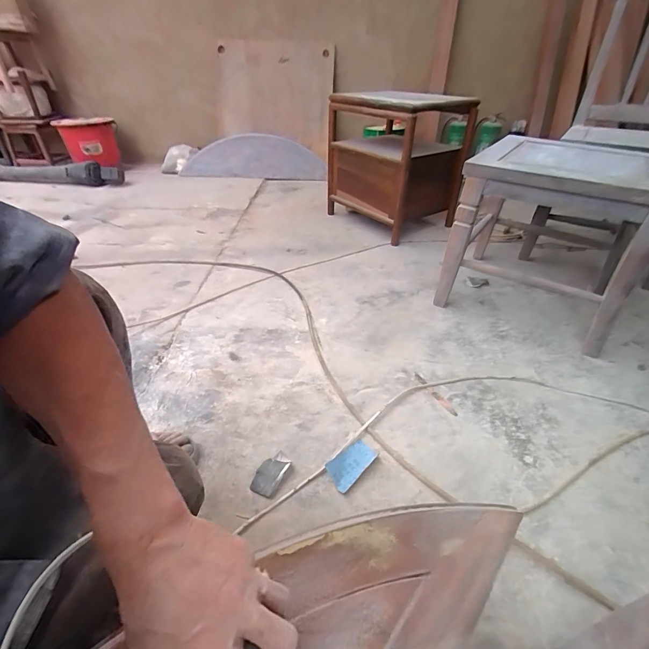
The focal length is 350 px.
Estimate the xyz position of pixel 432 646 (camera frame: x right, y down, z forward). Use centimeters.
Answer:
(11.3, 33.4, 36.2)

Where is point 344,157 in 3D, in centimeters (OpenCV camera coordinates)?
(9.6, -81.9, 170.1)

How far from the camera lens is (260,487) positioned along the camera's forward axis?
681 mm

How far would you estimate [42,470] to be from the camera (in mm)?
381

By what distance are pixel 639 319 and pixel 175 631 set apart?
142.8 cm

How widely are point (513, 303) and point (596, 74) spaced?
1.272 m

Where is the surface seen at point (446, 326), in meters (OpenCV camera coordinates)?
(0.389, 0.008, 1.108)

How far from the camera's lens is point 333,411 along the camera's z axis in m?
0.837

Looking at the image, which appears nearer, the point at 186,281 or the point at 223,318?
the point at 223,318

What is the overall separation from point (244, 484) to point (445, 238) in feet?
4.507

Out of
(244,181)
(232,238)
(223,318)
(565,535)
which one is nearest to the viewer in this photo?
(565,535)

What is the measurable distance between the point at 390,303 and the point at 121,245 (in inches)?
49.09

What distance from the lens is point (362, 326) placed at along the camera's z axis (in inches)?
43.50

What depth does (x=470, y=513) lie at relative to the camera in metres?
0.466

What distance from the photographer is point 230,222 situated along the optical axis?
1831 mm

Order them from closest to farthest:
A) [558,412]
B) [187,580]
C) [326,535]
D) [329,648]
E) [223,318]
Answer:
[187,580], [329,648], [326,535], [558,412], [223,318]

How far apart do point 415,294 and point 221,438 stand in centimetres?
80.9

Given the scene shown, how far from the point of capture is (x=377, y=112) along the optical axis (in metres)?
1.403

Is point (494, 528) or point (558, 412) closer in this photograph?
point (494, 528)

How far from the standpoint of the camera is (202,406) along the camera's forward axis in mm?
854

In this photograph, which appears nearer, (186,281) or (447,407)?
(447,407)

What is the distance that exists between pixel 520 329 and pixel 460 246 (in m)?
0.320

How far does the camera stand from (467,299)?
123.6 cm
